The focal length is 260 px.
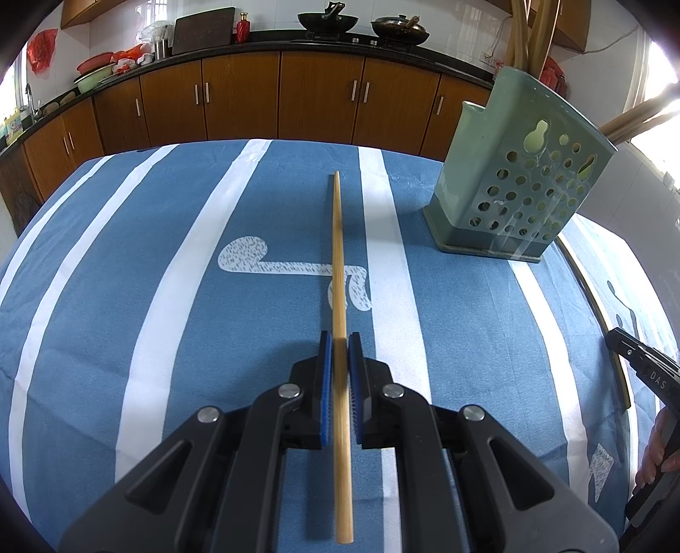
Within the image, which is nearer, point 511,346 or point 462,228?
point 511,346

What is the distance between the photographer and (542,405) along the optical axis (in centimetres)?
11.5

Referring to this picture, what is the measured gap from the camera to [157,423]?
88 millimetres

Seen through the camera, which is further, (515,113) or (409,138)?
(409,138)

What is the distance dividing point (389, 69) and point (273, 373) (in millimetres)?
1308

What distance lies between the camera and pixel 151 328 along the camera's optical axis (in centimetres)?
11.9

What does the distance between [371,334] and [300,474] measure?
8.1 centimetres

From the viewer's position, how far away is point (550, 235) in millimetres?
179

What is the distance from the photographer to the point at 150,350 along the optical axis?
0.111 meters

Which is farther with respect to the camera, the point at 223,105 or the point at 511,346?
the point at 223,105

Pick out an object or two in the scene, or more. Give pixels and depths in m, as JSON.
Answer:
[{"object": "table", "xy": [128, 298], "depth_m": 0.127}, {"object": "long wooden chopstick", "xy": [338, 264], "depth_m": 0.161}, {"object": "green perforated utensil holder", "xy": [517, 179], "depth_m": 0.137}]

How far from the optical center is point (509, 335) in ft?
0.484

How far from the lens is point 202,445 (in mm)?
49

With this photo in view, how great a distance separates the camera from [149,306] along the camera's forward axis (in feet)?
0.417

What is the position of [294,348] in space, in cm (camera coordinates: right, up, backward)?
(-2.3, -3.6, -12.8)

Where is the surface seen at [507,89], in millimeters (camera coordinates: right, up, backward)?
(93, 103, -93)

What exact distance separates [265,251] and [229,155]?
160mm

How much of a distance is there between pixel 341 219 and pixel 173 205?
0.480 feet
